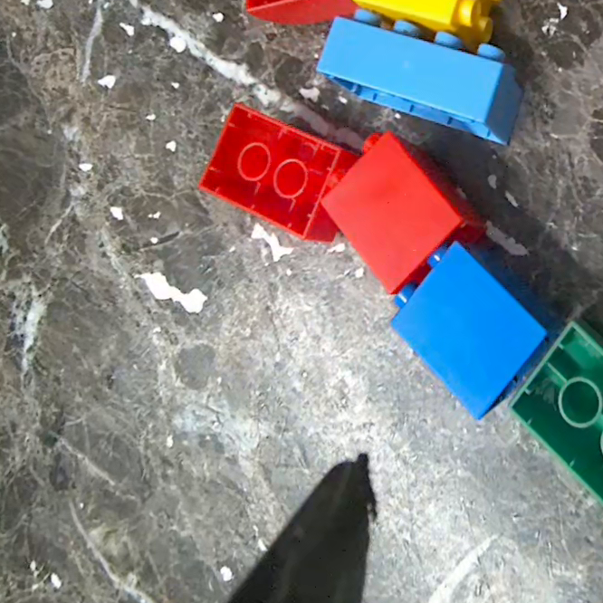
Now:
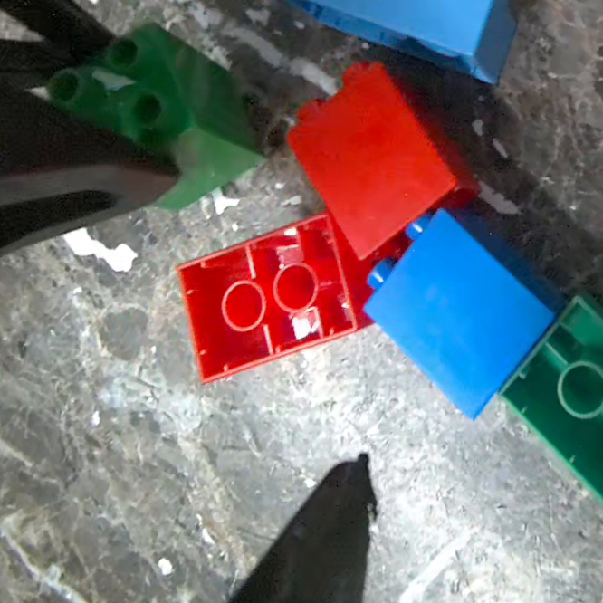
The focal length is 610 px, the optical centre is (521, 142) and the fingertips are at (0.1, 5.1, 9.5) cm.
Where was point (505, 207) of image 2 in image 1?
[516, 249]
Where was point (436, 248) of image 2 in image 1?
[450, 275]
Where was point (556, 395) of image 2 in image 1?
[556, 407]
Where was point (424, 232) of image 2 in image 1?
[440, 261]
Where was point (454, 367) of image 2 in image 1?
[464, 378]
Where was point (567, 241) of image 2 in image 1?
[570, 277]
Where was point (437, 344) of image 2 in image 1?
[450, 359]
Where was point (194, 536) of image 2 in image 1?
[251, 545]
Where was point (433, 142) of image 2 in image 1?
[440, 188]
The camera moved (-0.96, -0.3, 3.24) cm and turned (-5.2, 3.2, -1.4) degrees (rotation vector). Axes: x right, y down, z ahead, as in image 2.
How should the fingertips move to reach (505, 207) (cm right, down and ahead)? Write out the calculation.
In image 1: (516, 249)
Lens distortion: small
Without the rotation = (516, 249) rotated by (5.2, -3.2, 1.4) degrees = (480, 192)
Parallax in x = 480 - 505 = -25 px
Pixels from centre = 480 - 521 = -41 px
Depth = (focal length * move right - pixels from centre * move ahead) / parallax = (610 * (-0.96) - (-41) * 3.24) / (-25) = (-585.6 - (-132.84)) / (-25) = -452.76 / (-25) = 18.1 cm
Right of the camera = (x - centre x) * depth / focal length = (505 - 521) * 18.1 / 610 = -0.5 cm
Down from the camera = (y - centre y) * depth / focal length = (207 - 142) * 18.1 / 610 = 1.9 cm
Offset = (right, down, depth) - fingertips = (-0.5, 1.9, 18.1) - (0.1, 5.1, 9.5) = (-0.6, -3.2, 8.6) cm
Between the fingers? no
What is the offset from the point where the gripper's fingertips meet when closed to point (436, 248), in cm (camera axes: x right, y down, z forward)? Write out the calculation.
In image 1: (450, 275)
Lens distortion: small, but non-square pixels can throw off triangulation
Depth ~ 15.4 cm
Right of the camera ~ -2.1 cm
Down from the camera ~ 2.5 cm
Offset = (right, down, depth) - fingertips = (-2.1, 2.5, 15.4) - (0.1, 5.1, 9.5) = (-2.2, -2.6, 5.9) cm
Between the fingers? no
